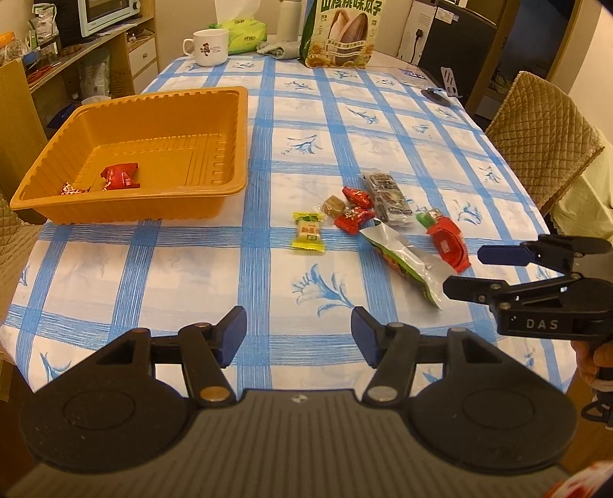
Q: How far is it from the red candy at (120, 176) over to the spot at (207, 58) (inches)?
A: Straight-line distance, the red candy at (120, 176) to the spot at (207, 58): 17.1 inches.
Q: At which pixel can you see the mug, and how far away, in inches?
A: (208, 48), 20.1 inches
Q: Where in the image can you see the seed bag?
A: (340, 34)
